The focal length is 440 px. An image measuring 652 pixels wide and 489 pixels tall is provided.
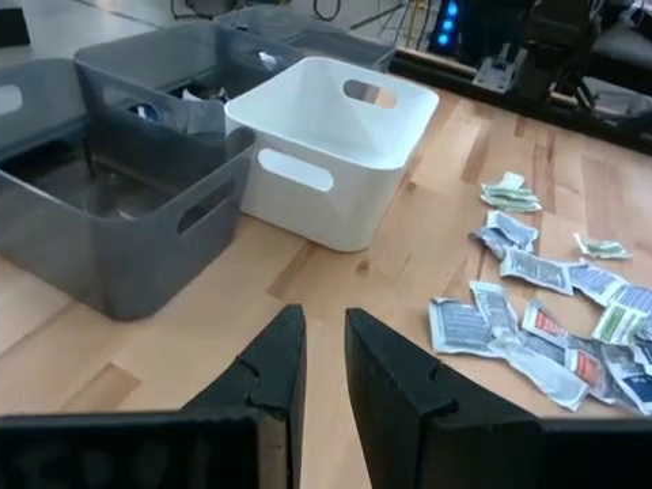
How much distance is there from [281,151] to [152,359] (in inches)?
6.45

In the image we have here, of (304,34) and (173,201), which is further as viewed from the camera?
(304,34)

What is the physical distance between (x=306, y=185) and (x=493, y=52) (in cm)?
66.6

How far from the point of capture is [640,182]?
584 mm

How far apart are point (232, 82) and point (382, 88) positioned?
0.19 meters

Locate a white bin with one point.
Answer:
(325,150)

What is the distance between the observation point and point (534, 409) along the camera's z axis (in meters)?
0.28

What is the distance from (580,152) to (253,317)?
544 millimetres

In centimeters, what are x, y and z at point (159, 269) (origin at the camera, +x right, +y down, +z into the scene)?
(-9.9, 1.5, 25.2)

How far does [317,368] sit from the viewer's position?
0.27 meters

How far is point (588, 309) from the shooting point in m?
0.36

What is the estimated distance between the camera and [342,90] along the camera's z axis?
0.47 m

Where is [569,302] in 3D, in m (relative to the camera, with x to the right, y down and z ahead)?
(0.193, 0.046, 0.366)

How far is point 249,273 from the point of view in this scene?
0.32 m

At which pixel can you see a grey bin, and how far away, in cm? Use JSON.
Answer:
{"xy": [55, 177], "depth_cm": 35.5}

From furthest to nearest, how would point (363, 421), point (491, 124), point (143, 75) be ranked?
point (491, 124)
point (143, 75)
point (363, 421)

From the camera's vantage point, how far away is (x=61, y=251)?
0.775 ft

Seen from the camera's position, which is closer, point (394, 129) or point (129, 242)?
point (129, 242)

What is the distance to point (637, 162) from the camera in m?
0.64
